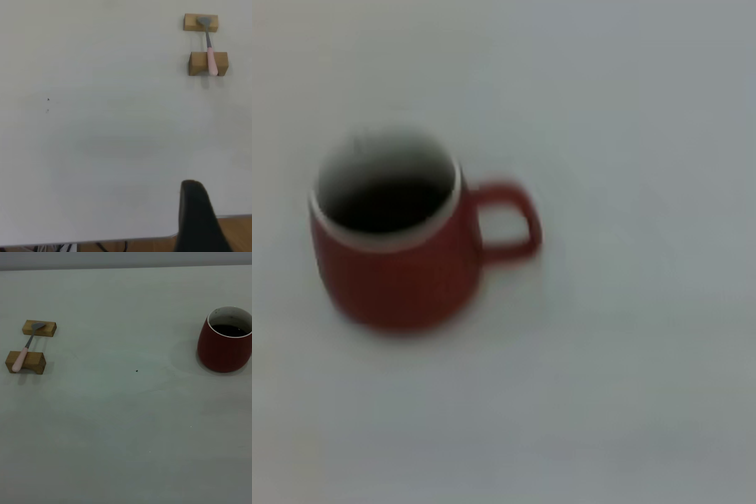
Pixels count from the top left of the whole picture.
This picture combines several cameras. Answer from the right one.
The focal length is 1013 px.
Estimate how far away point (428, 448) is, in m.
0.562
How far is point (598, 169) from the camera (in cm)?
67.4
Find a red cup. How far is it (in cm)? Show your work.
Position in the image: (391, 273)
Edge pixels: (351, 146), (470, 300)
Span in the image = √((470 - 351)² + (300 - 146)²) = 195 px
True span ≈ 11.2 cm
Distance = focal length · true span / span in the image = 1013 · 11.2 / 195 = 58.2 cm
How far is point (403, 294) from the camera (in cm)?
55.5
